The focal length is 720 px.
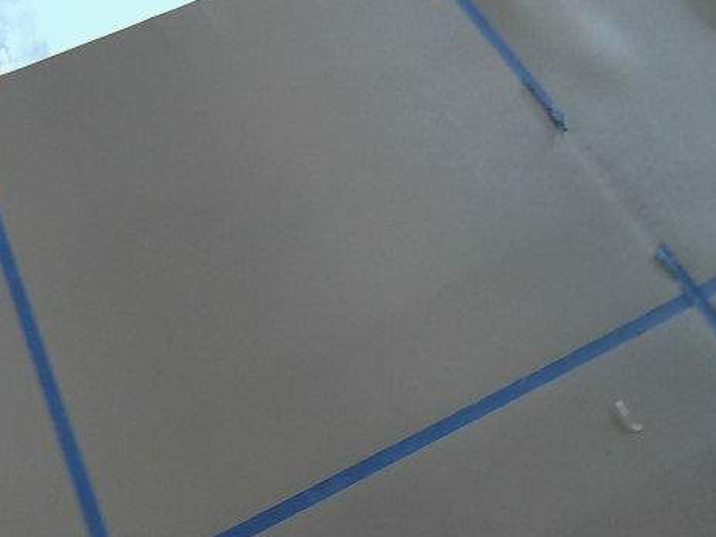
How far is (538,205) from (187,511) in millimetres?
311

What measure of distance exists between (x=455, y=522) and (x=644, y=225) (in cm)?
24.6

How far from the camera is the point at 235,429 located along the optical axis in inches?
17.09

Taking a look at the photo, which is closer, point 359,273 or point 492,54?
point 359,273

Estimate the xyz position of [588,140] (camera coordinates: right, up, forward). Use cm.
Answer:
(16.8, 9.4, 54.4)

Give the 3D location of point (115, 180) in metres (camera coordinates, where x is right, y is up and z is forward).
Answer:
(-0.175, 0.064, 0.511)

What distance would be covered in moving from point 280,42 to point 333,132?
0.10 metres

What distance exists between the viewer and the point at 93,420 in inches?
17.01

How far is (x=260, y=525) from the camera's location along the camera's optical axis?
0.41m

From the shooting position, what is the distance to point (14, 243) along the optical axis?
1.589 ft

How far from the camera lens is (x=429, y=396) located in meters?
0.45

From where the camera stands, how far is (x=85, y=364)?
0.45m

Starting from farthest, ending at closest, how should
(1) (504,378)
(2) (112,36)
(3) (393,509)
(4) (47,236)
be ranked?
1. (2) (112,36)
2. (4) (47,236)
3. (1) (504,378)
4. (3) (393,509)

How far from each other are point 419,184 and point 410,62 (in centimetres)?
11.2

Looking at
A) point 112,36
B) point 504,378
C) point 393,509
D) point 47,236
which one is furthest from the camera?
point 112,36

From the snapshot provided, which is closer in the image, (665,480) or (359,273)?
(665,480)

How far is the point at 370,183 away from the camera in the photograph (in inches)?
20.41

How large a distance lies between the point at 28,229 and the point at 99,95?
0.405 ft

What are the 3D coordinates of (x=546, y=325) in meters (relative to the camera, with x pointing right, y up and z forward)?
(0.122, -0.037, 0.475)

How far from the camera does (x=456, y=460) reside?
0.43 m

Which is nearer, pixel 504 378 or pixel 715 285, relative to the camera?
pixel 504 378

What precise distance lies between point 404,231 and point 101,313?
0.695 feet

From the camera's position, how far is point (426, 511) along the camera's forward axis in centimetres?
41.8
